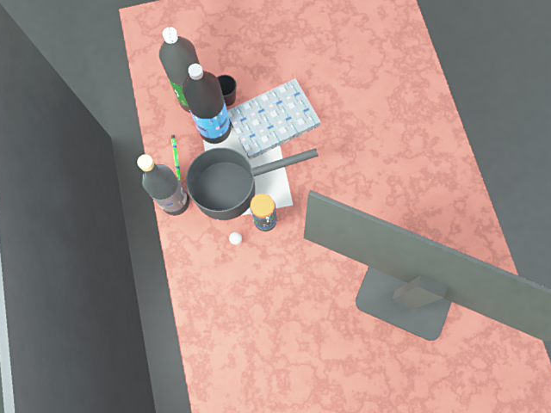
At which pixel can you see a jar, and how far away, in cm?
(263, 212), 120.6 cm

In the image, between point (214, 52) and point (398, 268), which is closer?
point (398, 268)

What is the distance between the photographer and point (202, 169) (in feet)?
4.56

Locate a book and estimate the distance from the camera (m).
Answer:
(273, 119), 1.407 m

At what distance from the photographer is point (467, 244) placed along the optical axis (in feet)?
4.36

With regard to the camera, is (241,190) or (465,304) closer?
(465,304)

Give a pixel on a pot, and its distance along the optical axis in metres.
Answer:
(229, 181), 1.388 metres

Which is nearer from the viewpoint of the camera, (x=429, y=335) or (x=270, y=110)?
(x=429, y=335)

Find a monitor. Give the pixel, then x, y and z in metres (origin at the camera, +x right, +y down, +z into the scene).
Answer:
(442, 274), at (0.311, 0.128, 0.971)

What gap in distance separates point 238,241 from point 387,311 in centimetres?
41.0

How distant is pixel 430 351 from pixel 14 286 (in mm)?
973

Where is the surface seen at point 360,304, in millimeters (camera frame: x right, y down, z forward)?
(209, 241, 1285)

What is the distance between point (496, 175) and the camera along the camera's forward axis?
2.23 metres

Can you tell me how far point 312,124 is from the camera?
1.40 meters

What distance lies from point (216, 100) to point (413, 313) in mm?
701

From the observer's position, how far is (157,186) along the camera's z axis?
3.835 feet

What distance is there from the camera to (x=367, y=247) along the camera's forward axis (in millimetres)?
1020

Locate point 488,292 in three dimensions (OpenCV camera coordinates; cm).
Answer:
(38.9, 15.8, 94.9)

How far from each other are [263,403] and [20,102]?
101.9cm

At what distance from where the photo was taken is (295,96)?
4.670ft

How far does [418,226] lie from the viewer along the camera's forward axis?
1344 mm
